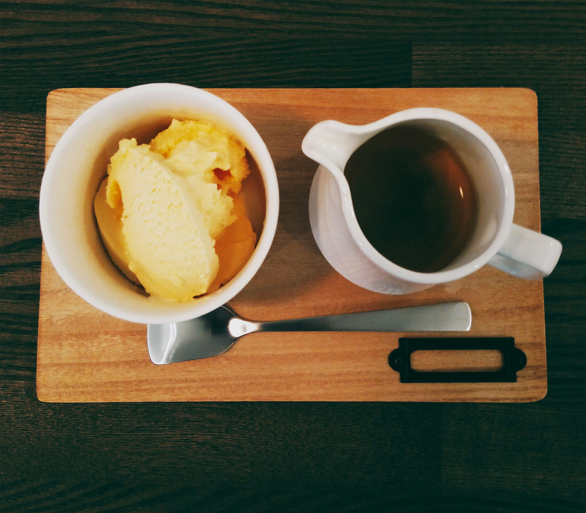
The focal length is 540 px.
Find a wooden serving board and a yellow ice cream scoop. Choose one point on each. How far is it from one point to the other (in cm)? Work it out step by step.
Wooden serving board: pixel (304, 278), depth: about 23.1 cm
Yellow ice cream scoop: pixel (176, 211), depth: about 18.5 cm
Difference in the image plane: about 5.2 cm
Depth difference = 23.1 - 18.5 = 4.6 cm
Distance = sqrt(difference in the image plane^2 + depth difference^2) = sqrt(5.2^2 + 4.6^2) = 6.9 cm
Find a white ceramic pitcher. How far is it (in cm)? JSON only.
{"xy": [489, 206], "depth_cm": 18.7}
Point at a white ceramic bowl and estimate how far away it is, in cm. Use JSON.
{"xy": [90, 170], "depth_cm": 19.8}
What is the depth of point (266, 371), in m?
0.233
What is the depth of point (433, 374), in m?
0.236
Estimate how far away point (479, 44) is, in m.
0.298
